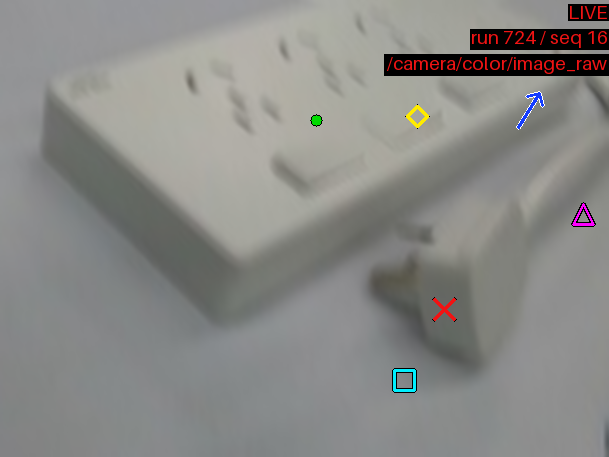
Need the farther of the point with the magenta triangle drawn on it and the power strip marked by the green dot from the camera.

The point with the magenta triangle drawn on it.

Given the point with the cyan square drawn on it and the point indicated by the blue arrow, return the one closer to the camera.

The point with the cyan square drawn on it, it seems.

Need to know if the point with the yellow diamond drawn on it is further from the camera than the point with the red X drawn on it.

Yep.

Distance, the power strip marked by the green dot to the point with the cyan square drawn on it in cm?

The distance is about 8.7 cm.

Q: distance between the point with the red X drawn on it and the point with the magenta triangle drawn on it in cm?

10.9 cm or so.

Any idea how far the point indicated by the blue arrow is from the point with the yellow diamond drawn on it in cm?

Around 6.7 cm, point to point.

